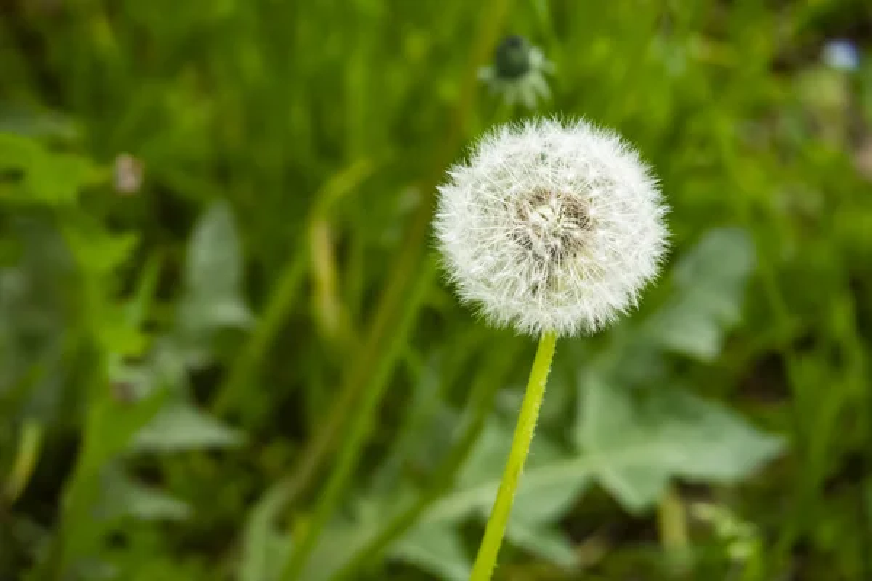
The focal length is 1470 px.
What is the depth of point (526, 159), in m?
0.281
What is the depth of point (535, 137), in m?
0.287
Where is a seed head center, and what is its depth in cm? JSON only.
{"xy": [552, 224], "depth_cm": 27.5}
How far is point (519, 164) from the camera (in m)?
0.281
